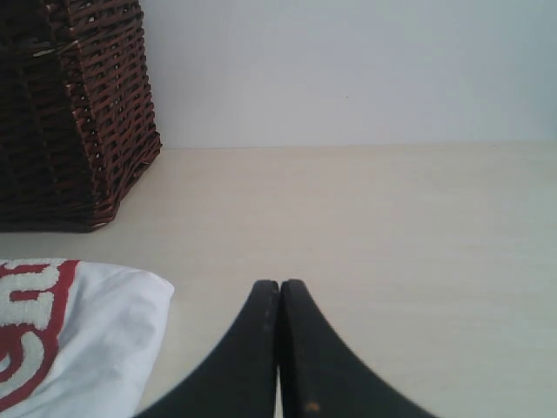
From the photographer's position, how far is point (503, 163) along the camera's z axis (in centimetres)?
62.0

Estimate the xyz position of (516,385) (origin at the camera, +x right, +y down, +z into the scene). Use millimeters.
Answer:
(171, 138, 309)

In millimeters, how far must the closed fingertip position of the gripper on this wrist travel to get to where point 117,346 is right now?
250

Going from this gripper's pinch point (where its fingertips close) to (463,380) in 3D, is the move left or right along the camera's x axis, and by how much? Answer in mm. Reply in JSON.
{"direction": "right", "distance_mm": 133}

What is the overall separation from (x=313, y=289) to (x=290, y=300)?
301 mm

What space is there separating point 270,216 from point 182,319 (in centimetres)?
17.4

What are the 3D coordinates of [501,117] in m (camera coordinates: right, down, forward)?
(0.342, -0.113, 0.659)

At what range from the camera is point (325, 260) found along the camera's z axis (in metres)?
0.430

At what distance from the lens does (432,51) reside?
606 millimetres

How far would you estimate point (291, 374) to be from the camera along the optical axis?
8.2 cm

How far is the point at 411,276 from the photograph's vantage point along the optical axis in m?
0.410

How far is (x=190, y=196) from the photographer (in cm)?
54.2

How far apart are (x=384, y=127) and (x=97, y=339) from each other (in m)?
0.503

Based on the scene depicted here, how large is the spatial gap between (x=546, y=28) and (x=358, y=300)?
1.580ft

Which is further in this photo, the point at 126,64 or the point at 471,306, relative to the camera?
the point at 126,64

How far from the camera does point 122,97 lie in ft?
1.697

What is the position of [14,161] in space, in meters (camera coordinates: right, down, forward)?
(-0.271, -0.032, 0.446)

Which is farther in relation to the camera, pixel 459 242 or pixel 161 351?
pixel 459 242

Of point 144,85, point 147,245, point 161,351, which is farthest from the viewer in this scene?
point 144,85

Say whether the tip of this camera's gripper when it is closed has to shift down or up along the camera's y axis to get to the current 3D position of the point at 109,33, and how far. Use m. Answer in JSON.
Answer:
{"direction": "up", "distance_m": 0.203}

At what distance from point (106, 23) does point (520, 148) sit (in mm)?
599

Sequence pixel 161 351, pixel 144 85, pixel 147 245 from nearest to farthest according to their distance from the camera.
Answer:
pixel 161 351 → pixel 147 245 → pixel 144 85

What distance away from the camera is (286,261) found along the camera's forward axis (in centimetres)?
42.9

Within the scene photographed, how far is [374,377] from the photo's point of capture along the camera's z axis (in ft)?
0.239

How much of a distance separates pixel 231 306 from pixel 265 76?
0.368 metres

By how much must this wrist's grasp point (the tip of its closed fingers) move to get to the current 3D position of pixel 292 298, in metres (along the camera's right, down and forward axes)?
(0.002, -0.008, -0.017)

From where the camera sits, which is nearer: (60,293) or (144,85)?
(60,293)
